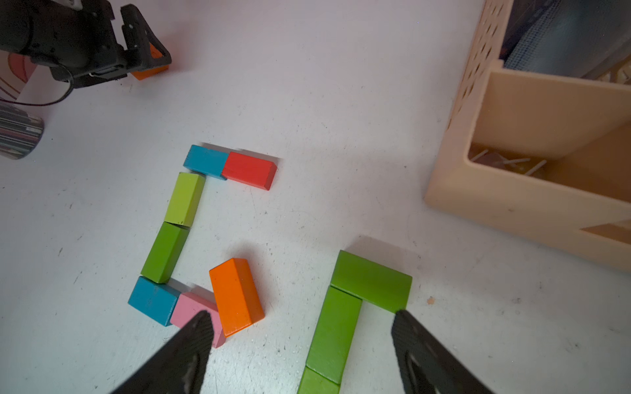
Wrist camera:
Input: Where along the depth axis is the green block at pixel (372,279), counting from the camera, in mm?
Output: 181 millimetres.
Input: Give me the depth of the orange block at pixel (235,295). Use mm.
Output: 206 millimetres.
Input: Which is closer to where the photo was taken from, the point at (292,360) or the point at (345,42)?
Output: The point at (292,360).
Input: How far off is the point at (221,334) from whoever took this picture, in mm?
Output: 215 millimetres.
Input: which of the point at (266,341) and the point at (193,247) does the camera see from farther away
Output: The point at (193,247).
